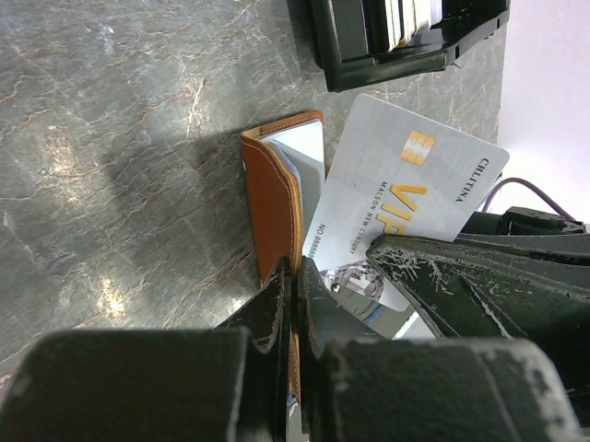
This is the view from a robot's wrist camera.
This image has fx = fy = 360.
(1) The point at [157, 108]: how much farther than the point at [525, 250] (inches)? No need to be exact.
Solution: 1 in
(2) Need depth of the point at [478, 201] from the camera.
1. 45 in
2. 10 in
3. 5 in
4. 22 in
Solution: 3
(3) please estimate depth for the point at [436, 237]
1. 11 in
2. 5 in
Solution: 2
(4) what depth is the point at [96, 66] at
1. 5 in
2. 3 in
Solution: 1
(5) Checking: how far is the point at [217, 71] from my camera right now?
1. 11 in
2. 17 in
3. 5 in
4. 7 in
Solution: 4
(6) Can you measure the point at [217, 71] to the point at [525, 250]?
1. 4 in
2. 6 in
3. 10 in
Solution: 2
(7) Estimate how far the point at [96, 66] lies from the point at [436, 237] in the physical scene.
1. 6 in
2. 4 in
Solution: 1
